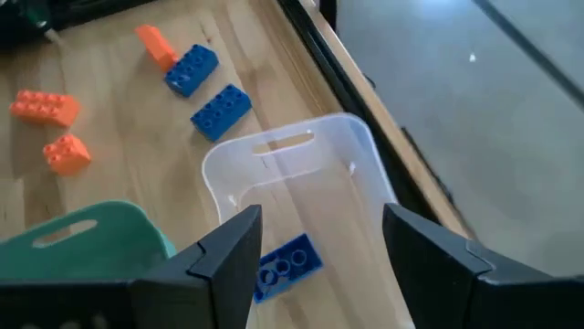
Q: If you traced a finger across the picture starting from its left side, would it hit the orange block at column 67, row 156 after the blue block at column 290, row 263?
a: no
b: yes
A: a
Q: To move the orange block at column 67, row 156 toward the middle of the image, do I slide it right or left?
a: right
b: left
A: a
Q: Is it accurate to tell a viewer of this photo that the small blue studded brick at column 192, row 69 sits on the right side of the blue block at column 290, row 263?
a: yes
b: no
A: b
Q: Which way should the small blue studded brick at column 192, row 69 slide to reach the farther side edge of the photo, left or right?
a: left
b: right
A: b
